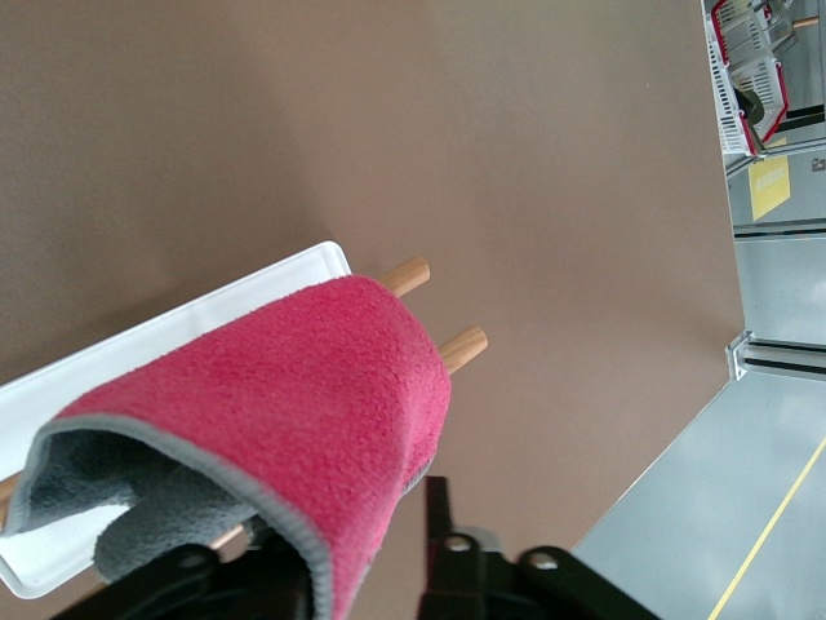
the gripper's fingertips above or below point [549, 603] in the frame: above
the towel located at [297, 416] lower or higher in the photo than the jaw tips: higher
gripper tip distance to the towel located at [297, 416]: 6.1 cm
